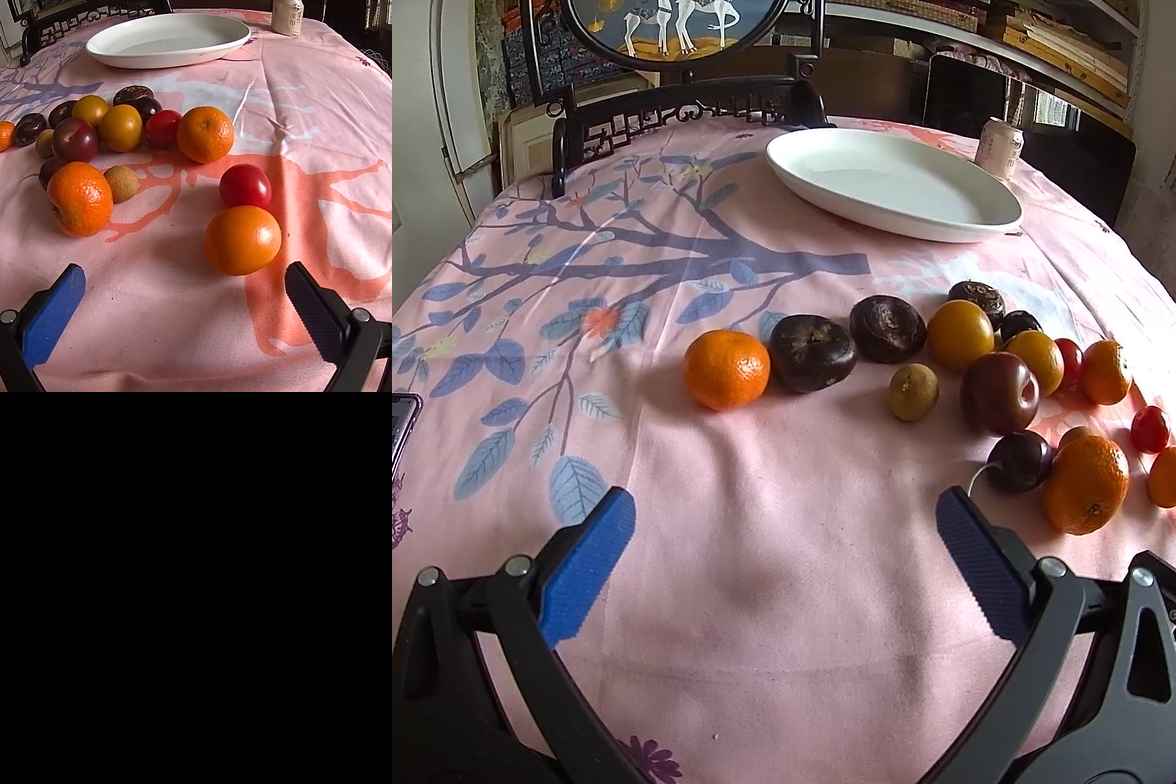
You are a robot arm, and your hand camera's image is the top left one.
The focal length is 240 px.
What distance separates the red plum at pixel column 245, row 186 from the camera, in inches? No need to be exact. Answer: about 5 in
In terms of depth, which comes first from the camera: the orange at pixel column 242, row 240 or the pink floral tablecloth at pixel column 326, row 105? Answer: the orange
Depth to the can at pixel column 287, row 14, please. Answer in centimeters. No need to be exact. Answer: about 35 cm
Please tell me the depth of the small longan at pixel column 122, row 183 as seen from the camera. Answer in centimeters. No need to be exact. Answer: about 15 cm
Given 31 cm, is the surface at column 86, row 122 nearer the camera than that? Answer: yes
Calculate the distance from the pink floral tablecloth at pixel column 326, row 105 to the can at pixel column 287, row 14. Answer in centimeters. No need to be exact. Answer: about 29 cm
